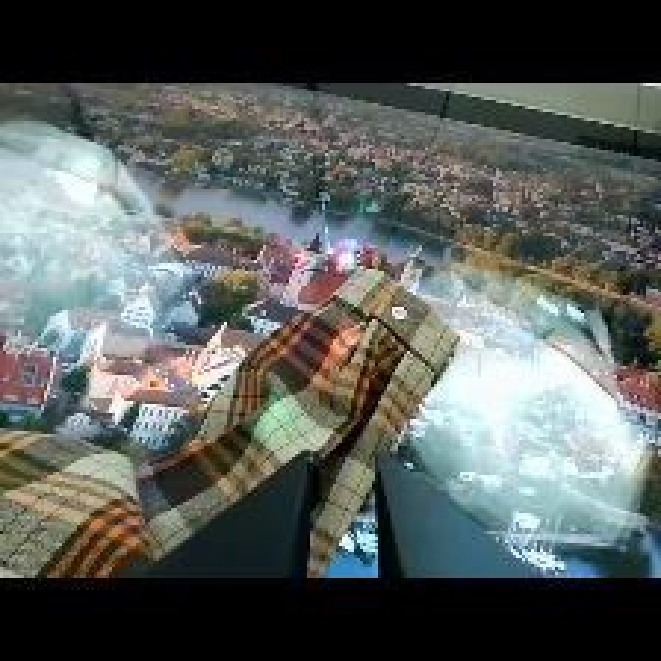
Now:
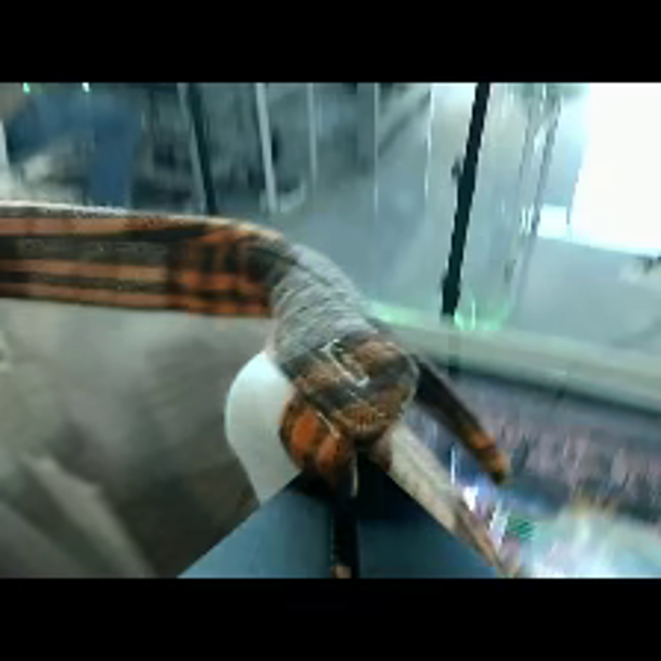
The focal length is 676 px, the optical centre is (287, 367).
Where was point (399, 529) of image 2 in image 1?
on the gripper
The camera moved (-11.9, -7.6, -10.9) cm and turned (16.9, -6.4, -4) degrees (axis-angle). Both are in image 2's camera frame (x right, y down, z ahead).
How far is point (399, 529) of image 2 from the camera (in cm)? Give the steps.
Match in image 1: it moves with the camera, so can't triangulate
Depth ≈ 11.9 cm
